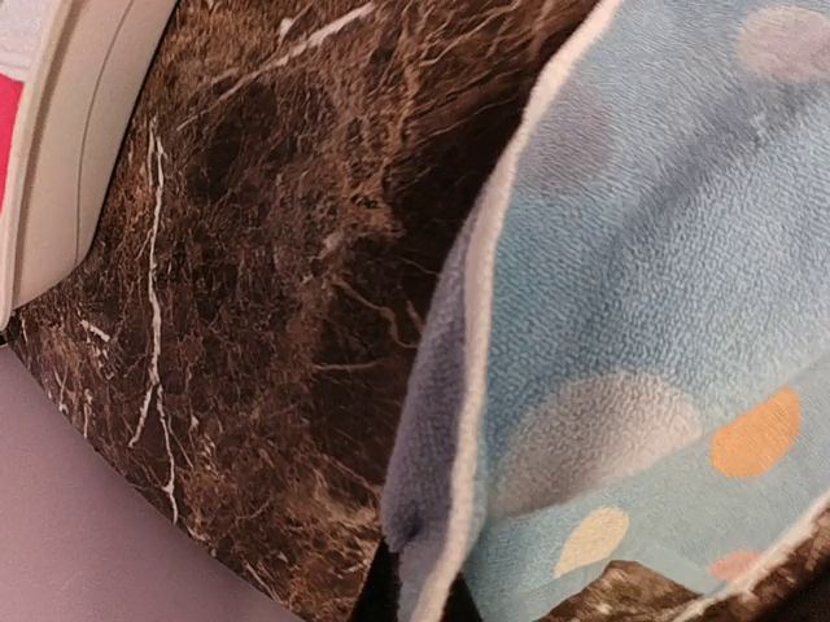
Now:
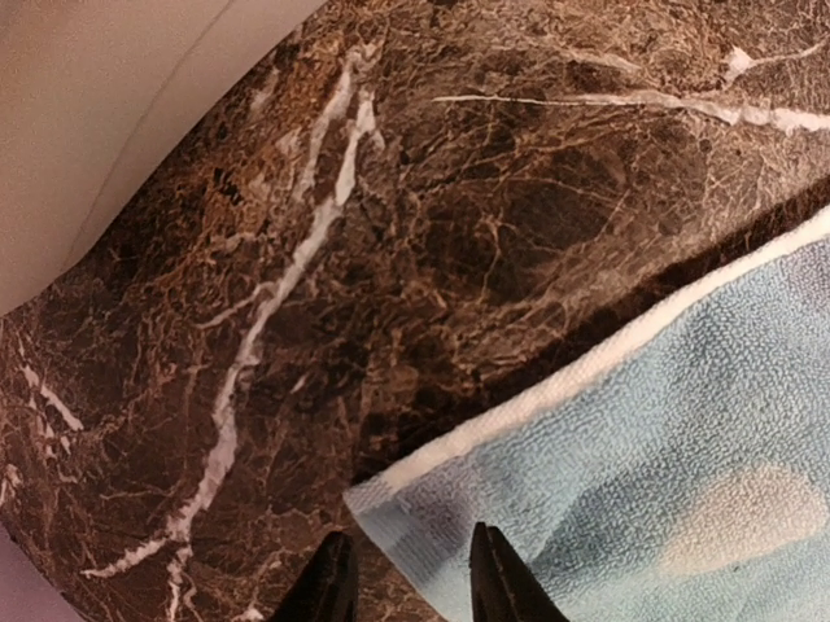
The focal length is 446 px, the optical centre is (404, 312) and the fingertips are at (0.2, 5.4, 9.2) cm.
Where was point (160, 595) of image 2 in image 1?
[159, 434]
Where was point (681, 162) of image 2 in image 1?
[262, 101]
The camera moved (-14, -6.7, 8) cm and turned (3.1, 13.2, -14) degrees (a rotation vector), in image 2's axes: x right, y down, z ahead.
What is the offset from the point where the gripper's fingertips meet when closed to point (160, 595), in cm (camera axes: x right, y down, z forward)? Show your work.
Match in image 1: (159, 434)
Lens distortion: too large to triangulate
Depth ~ 13.4 cm
Right of the camera ~ -9.7 cm
Down from the camera ~ 11.3 cm
From the fingertips = (right, down, depth) - fingertips = (-9.7, 11.3, 13.4) - (0.2, 5.4, 9.2) = (-9.9, 5.9, 4.2) cm
Is that point where the fingertips would close? no
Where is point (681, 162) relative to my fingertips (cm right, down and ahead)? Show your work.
Match in image 1: (262, 101)
Lens distortion: too large to triangulate
Depth ~ 8.3 cm
Right of the camera ~ 6.3 cm
Down from the camera ~ -3.4 cm
From the fingertips = (right, down, depth) - fingertips = (6.3, -3.4, 8.3) - (0.2, 5.4, 9.2) = (6.1, -8.8, -0.9) cm
Is that point where the fingertips would close? no
